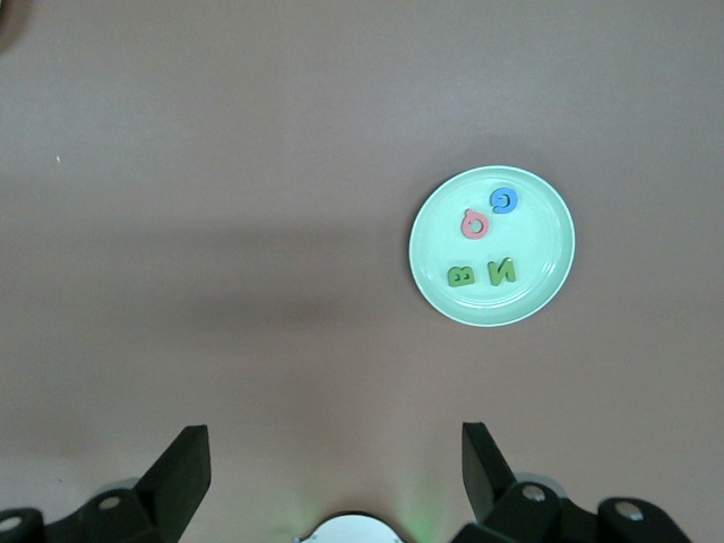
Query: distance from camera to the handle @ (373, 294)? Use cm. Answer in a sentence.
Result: There isn't a handle in this view.
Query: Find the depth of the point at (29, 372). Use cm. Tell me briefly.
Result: Maybe 62.6 cm.
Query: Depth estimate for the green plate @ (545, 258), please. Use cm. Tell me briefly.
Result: 54.2 cm from the camera.
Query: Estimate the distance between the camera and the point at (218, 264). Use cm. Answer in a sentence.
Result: The depth is 57.1 cm.
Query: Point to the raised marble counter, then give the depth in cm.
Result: I don't see any raised marble counter in this image.
